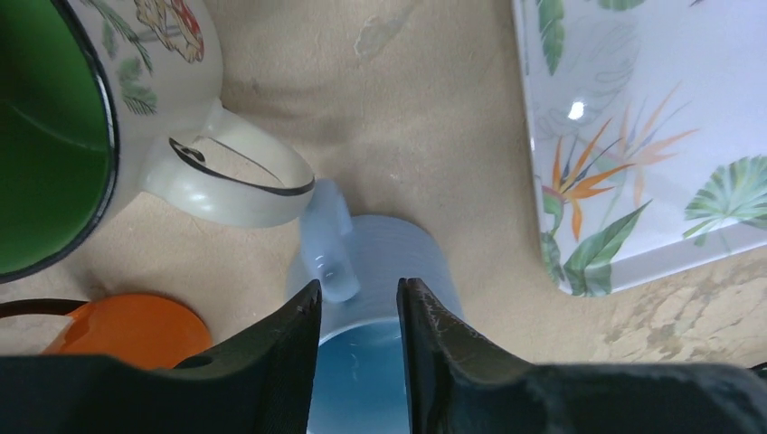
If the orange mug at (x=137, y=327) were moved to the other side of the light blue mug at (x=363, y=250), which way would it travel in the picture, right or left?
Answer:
right
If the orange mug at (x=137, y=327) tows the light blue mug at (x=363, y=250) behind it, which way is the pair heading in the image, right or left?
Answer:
left
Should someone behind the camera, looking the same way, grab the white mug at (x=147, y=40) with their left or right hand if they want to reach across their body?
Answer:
right
